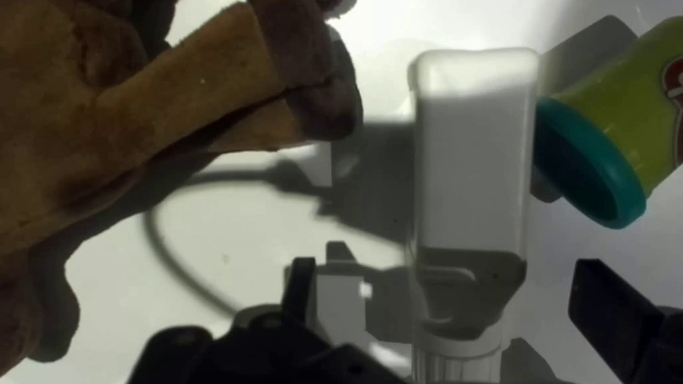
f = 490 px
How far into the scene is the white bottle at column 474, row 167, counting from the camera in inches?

5.6 inches

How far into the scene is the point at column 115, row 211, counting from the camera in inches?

8.2 inches

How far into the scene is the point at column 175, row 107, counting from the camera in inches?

5.6 inches

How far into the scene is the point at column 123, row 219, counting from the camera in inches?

8.2 inches

